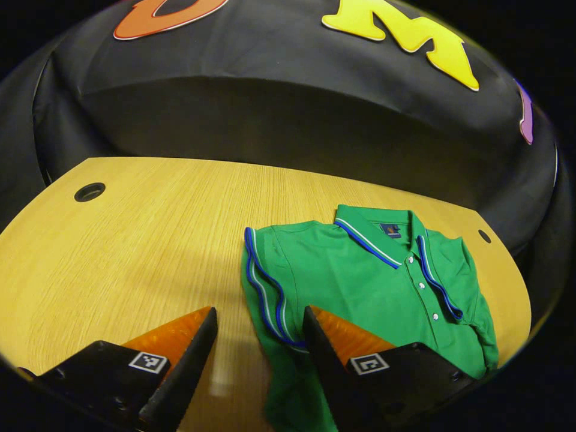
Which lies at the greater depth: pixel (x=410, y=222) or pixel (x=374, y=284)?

pixel (x=410, y=222)

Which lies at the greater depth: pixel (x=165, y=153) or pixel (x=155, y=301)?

pixel (x=165, y=153)

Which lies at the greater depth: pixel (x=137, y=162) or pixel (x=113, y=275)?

pixel (x=137, y=162)

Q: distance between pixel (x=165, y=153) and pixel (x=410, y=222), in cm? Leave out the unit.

44

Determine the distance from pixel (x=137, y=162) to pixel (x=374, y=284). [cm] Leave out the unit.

41

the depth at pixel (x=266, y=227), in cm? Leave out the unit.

20

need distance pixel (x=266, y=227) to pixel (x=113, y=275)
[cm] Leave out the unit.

17

